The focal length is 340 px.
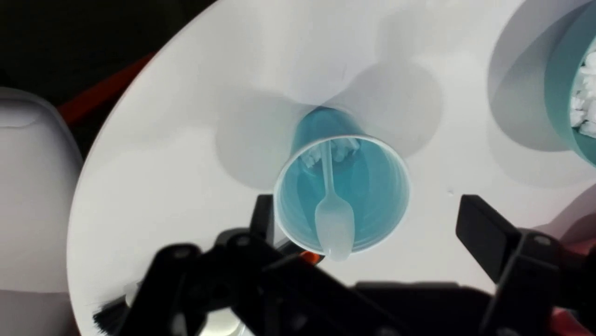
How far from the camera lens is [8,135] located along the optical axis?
1.953 feet

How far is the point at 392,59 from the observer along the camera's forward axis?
0.316 m

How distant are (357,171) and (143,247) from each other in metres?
0.252

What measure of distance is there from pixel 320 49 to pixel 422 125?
0.129m

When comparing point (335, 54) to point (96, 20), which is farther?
point (96, 20)

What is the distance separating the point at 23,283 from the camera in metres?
0.739

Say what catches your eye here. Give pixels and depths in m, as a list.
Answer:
- translucent white spoon [334,224]: 0.274 m
- blue cup [382,186]: 0.284 m

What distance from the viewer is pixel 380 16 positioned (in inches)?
11.79

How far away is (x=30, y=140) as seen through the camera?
603mm

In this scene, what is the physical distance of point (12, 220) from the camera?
670mm

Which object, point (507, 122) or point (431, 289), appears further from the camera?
point (507, 122)

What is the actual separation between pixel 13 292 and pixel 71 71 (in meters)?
0.599

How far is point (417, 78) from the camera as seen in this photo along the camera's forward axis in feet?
1.066

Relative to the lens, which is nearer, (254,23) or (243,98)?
(254,23)

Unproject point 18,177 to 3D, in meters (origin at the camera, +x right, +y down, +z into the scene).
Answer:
(-0.522, 0.014, 0.631)

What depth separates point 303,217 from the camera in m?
0.288

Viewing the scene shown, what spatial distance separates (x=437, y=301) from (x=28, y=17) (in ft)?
3.978

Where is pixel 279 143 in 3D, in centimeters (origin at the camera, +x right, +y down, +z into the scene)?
(-2.2, -2.6, 34.4)
